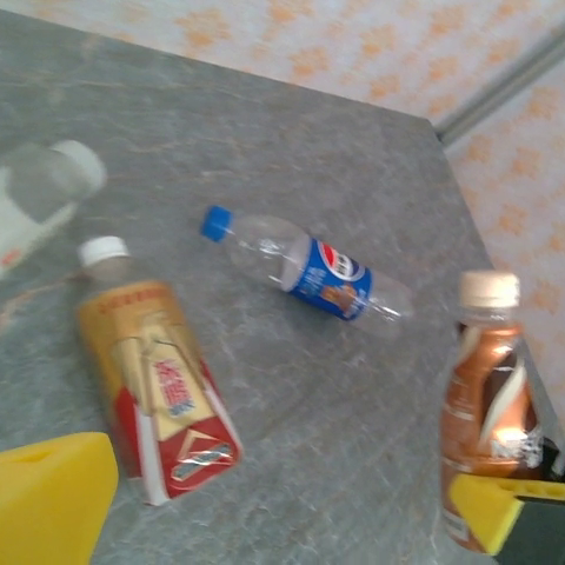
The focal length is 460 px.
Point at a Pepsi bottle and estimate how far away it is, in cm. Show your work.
Location: (271, 250)
Edge pixels: (205, 219), (411, 316)
Apparent size = √((411 - 205)² + (316 - 219)²) = 228 px
True size ≈ 22.8 cm
Distance = focal length × true size / apparent size = 460 × 22.8 / 228 = 46.0 cm
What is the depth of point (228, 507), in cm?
35.1
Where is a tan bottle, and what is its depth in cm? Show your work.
Location: (491, 436)
Edge pixels: (443, 410), (533, 410)
Apparent size = 533 - 443 = 90 px
True size ≈ 5.1 cm
Distance = focal length × true size / apparent size = 460 × 5.1 / 90 = 26.1 cm
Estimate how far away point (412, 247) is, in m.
0.630
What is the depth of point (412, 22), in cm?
58.0
